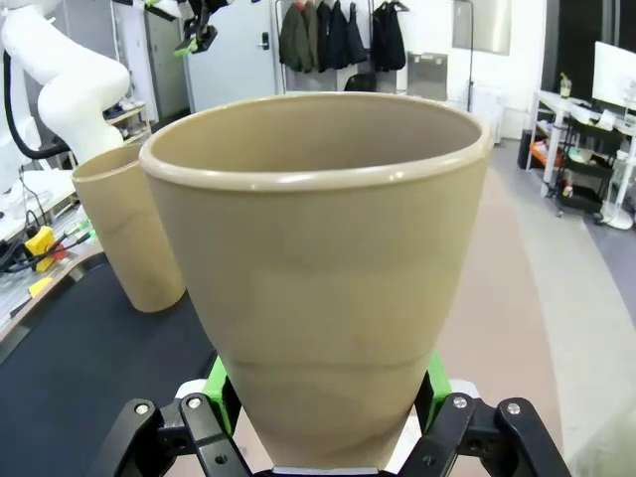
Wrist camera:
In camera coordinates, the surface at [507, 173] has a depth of 8.8 feet.
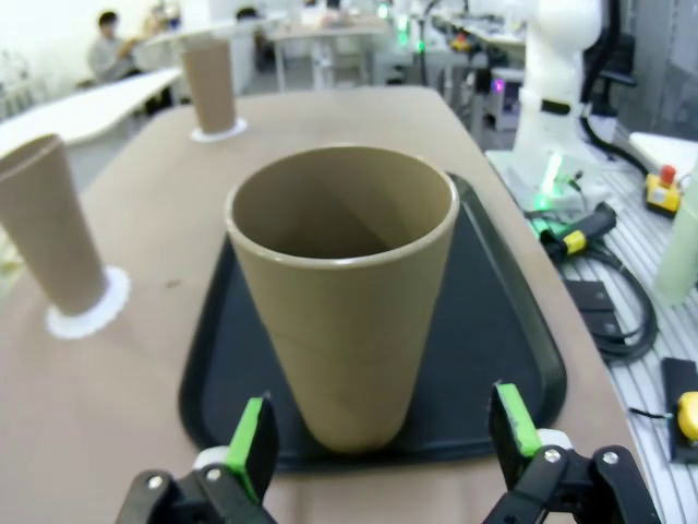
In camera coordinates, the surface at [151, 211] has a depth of 1.5 feet.
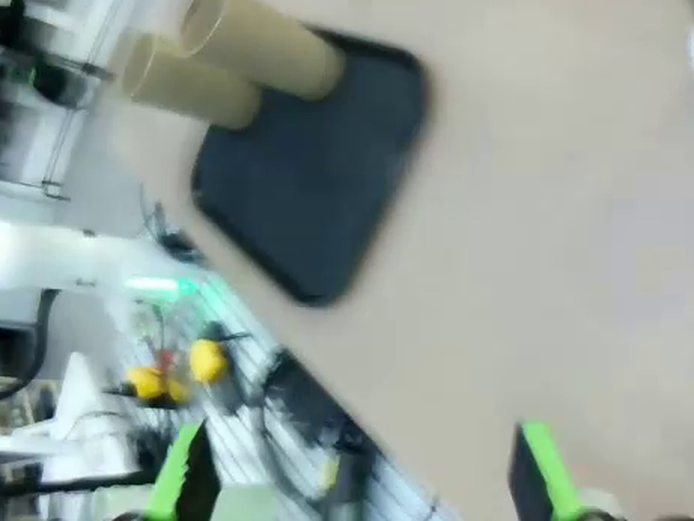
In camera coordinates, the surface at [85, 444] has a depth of 3.5 feet.
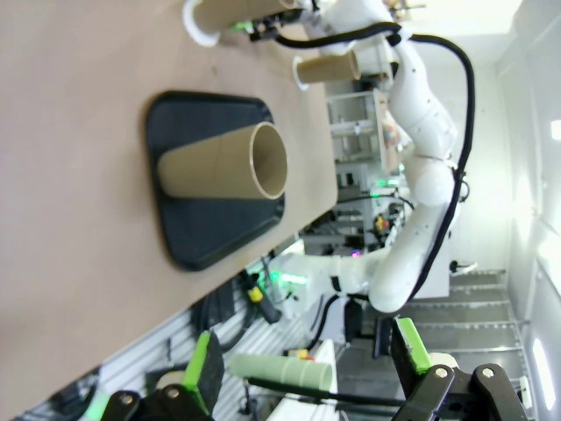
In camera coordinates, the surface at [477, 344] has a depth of 10.9 feet.
